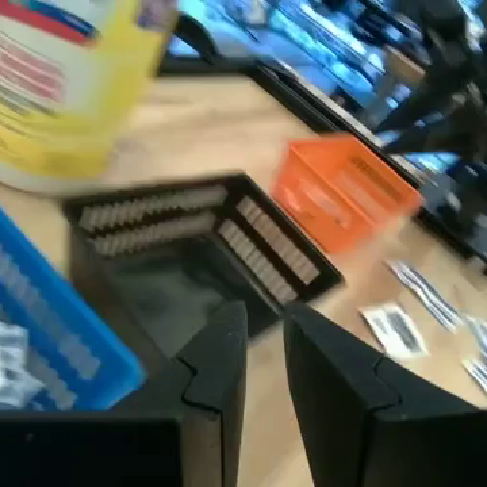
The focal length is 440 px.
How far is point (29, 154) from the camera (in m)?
0.270
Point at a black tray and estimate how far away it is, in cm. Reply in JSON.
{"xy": [187, 245], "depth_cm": 33.0}
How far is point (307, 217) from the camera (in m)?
0.427
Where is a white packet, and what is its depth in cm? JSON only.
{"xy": [391, 323], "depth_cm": 38.8}
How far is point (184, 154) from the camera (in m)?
0.426
